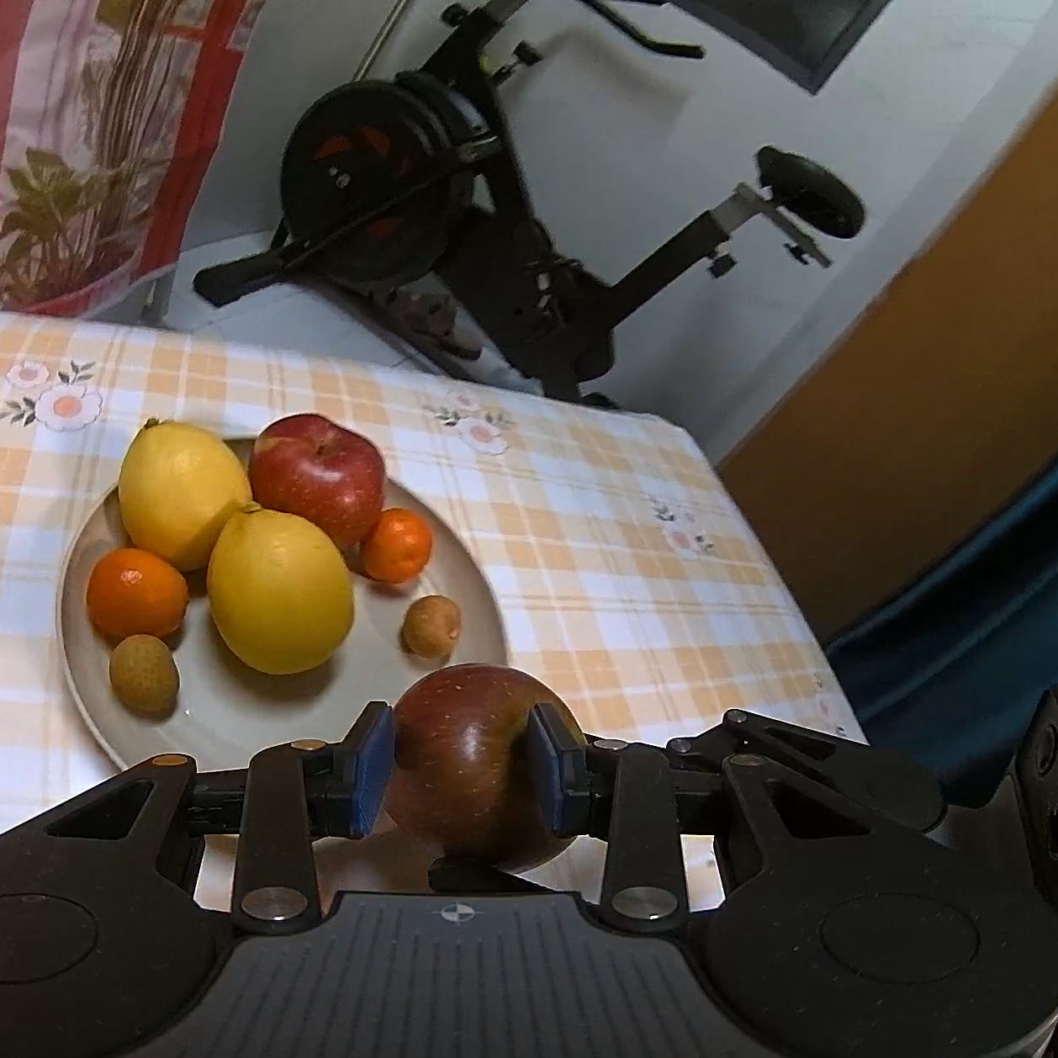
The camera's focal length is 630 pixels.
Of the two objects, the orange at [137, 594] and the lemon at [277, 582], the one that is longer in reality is the lemon.
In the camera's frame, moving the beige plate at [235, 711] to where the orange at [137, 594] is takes 3.1 cm left, 4.8 cm up and 2.3 cm back.
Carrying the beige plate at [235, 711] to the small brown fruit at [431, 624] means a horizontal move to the right in the frame.
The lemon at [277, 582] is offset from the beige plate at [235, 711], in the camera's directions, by 2.4 cm right, 5.2 cm up and 1.8 cm back.
